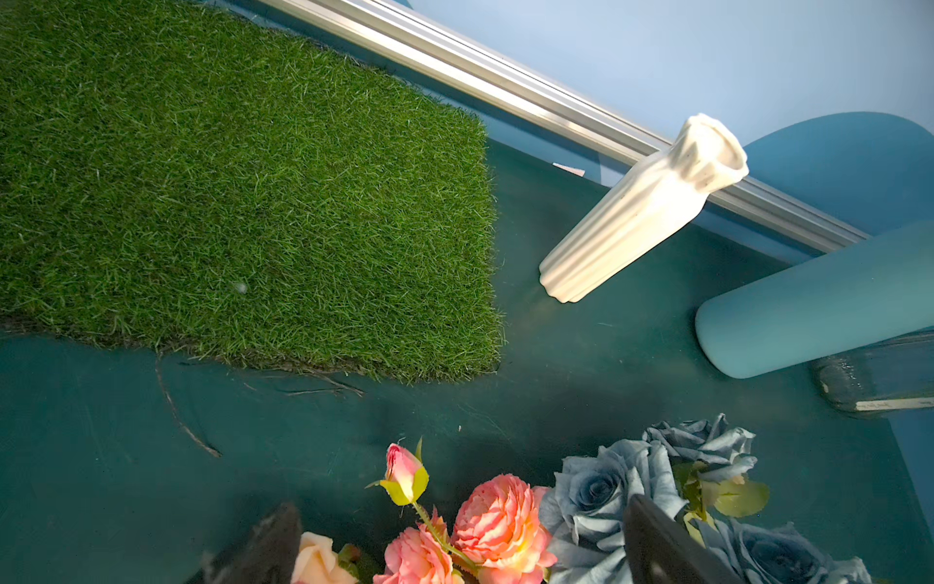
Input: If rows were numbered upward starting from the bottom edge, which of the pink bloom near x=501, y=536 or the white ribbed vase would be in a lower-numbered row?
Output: the pink bloom
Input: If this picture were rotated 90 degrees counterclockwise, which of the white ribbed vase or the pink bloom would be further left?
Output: the white ribbed vase
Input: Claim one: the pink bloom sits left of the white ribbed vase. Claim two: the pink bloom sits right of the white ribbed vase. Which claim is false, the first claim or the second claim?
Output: the second claim
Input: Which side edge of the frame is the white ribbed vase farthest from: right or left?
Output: left
